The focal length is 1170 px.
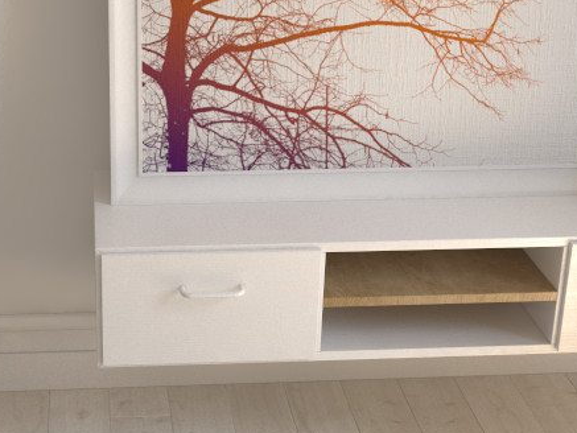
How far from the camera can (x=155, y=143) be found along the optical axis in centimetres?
191

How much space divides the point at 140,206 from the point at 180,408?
0.46 m

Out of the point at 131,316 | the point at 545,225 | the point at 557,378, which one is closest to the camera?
the point at 131,316

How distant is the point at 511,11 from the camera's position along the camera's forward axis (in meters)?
1.95

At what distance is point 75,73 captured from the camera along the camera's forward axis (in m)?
1.99

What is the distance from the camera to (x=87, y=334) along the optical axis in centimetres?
219

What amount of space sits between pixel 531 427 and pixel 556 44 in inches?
27.8

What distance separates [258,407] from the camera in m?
2.21

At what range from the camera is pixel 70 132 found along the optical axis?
2029mm

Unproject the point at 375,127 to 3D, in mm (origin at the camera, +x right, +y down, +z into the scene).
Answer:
(145, -150, 1968)

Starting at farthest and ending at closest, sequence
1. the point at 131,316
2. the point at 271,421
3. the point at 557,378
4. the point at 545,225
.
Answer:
the point at 557,378, the point at 271,421, the point at 545,225, the point at 131,316

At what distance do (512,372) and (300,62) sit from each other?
828 millimetres

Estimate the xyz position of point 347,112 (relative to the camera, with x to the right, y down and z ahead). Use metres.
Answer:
(0.10, -0.17, 1.95)

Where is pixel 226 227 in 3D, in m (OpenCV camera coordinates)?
(-0.10, 0.02, 1.86)

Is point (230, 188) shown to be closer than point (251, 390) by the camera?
Yes

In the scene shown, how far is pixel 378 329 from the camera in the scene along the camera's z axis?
1.99m

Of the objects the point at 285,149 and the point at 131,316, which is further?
the point at 285,149

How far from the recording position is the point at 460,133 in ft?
6.55

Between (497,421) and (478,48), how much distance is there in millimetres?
704

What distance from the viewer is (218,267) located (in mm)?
1807

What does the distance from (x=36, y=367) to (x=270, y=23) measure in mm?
809

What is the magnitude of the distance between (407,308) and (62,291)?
63 cm

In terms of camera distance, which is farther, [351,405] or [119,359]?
[351,405]
